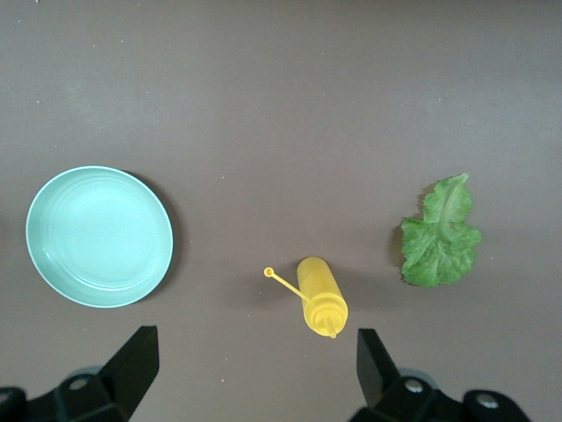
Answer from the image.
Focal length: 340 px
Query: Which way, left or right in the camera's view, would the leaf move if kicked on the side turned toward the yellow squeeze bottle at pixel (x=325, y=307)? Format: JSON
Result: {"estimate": "right"}
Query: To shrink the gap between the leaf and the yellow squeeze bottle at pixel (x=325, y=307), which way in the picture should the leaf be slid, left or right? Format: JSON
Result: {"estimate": "left"}
